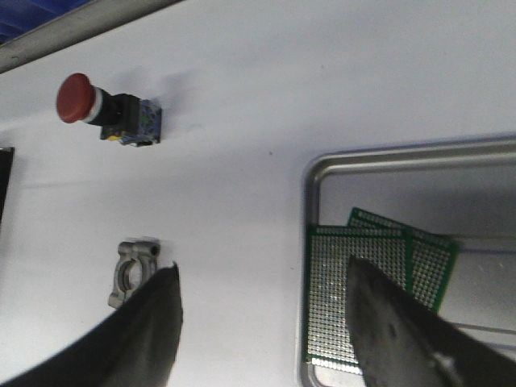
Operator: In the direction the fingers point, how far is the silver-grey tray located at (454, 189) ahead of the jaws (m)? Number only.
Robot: 0.099
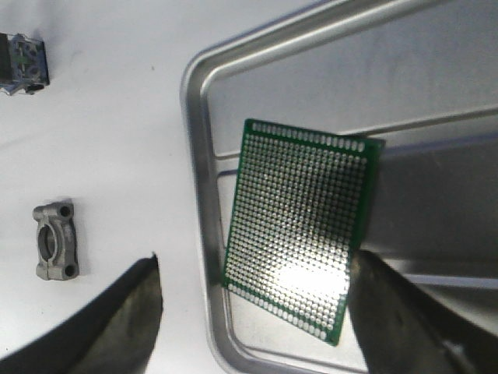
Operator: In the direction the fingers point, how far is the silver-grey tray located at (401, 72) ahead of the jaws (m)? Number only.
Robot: 0.035
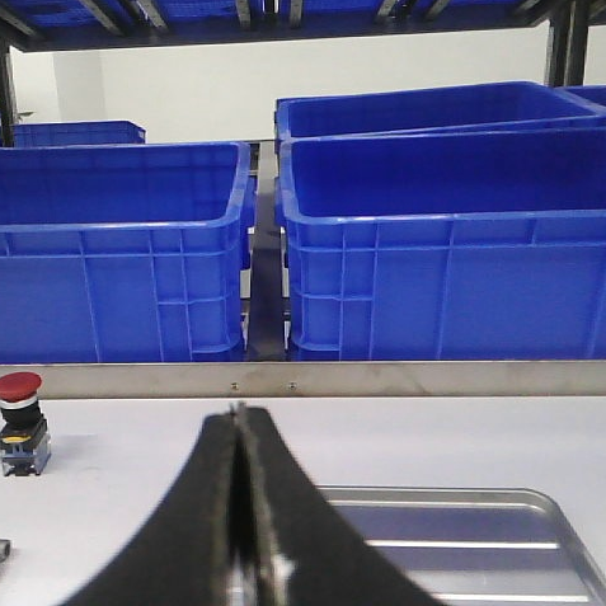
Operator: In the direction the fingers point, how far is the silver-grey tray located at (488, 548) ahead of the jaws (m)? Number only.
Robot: 0.217
